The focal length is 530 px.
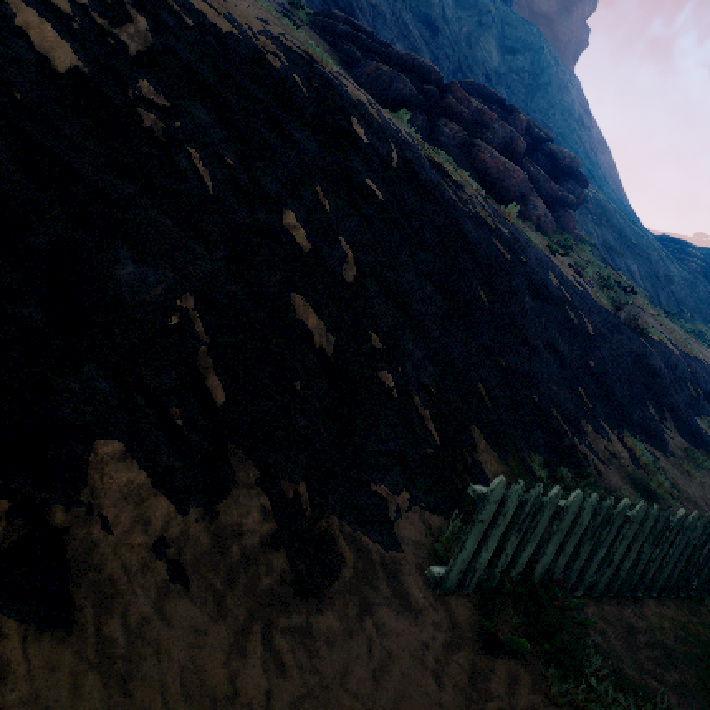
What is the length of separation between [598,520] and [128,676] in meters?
3.77

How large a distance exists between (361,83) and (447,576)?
1489cm

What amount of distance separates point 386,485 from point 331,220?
3.21 metres

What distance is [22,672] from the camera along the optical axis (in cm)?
244

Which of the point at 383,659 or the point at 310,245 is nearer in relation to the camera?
the point at 383,659

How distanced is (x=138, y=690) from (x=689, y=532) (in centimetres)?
536

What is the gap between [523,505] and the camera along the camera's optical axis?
4.24 metres

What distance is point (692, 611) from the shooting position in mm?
5785

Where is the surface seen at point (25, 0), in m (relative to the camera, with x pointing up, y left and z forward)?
(3.04, 2.78, 4.48)

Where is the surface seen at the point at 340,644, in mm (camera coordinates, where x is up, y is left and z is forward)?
(-1662, 59, 3377)

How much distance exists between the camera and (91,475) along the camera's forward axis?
3039 millimetres

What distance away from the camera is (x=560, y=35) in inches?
2563

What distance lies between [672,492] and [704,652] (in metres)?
5.51

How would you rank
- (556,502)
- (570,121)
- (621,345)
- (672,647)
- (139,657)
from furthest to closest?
1. (570,121)
2. (621,345)
3. (672,647)
4. (556,502)
5. (139,657)

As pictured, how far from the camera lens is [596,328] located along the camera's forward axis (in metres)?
12.6

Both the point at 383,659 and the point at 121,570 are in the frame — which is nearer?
the point at 121,570

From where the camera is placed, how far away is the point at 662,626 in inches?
206

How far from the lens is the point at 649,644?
4.81 meters

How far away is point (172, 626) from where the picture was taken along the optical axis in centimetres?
289

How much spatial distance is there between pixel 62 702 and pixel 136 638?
0.35 meters

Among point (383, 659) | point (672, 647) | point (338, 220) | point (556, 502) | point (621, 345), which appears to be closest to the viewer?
point (383, 659)

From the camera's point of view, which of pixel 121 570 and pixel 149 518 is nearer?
pixel 121 570

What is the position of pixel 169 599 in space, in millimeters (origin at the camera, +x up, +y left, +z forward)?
(-1203, 912, 2982)
